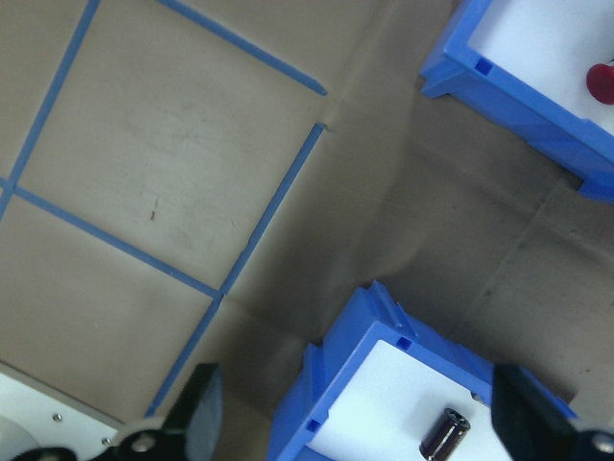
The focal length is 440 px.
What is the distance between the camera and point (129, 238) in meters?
0.460

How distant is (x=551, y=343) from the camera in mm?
483

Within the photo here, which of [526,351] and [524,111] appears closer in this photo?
[524,111]

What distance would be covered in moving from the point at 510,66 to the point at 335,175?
0.627 ft

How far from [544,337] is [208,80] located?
442 mm

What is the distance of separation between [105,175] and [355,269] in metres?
0.273

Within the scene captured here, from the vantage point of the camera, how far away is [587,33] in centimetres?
41.1

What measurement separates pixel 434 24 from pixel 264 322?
343 millimetres

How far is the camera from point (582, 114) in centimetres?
42.2

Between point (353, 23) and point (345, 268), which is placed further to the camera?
point (345, 268)

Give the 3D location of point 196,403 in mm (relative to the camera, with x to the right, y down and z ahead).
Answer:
(-30, 46, 117)

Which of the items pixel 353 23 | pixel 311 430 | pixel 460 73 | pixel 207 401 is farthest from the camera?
pixel 353 23

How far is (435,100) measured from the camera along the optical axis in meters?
0.434

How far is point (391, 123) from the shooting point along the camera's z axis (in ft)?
1.440

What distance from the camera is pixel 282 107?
0.436 meters

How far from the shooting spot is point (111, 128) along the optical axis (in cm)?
43.9

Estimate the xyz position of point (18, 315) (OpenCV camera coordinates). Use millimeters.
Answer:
(-315, 91, 477)

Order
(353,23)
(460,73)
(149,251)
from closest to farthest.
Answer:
(460,73) → (353,23) → (149,251)

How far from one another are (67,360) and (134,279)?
123 mm

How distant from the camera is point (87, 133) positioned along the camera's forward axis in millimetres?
440

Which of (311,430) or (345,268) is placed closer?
(311,430)

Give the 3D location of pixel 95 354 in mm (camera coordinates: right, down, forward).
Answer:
(-236, 135, 485)

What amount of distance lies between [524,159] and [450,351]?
0.205 m
